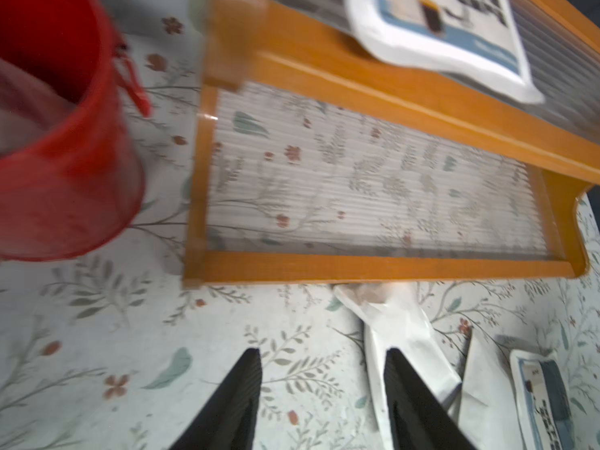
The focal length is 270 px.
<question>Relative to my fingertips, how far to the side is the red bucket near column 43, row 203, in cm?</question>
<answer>left by 10.5 cm</answer>
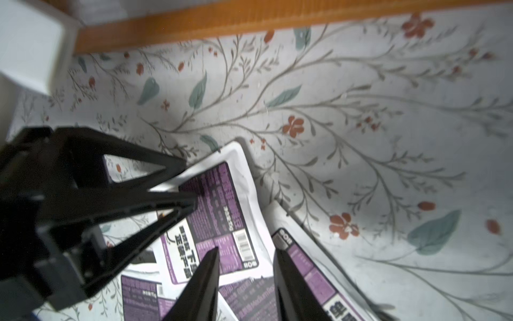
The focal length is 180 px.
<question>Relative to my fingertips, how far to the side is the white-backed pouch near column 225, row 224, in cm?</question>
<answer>left by 2.1 cm</answer>
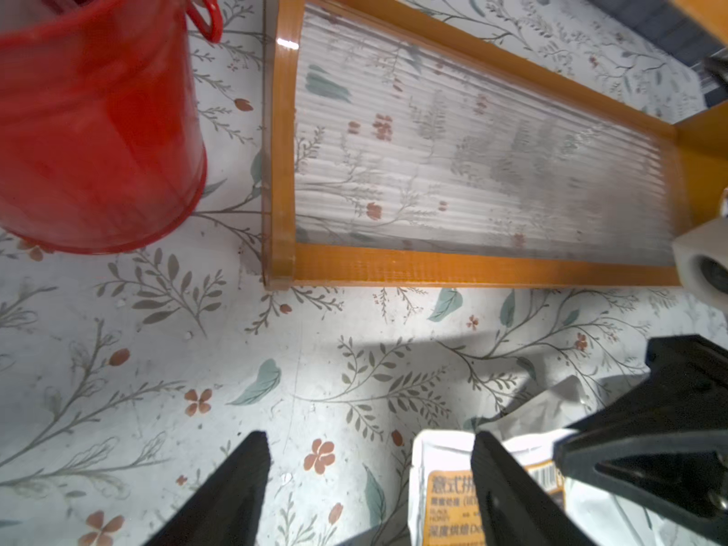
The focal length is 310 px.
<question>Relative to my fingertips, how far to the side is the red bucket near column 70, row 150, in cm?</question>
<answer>left by 7.6 cm</answer>
